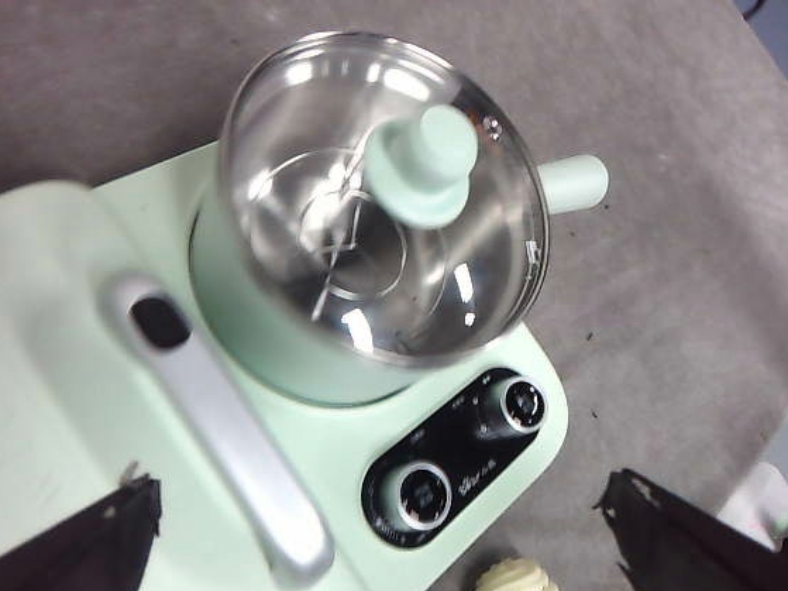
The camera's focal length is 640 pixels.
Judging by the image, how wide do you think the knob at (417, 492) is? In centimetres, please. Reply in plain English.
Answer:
The knob at (417, 492) has a width of 3.5 centimetres.
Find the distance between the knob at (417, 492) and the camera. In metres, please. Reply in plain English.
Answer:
The knob at (417, 492) is at a depth of 0.319 metres.
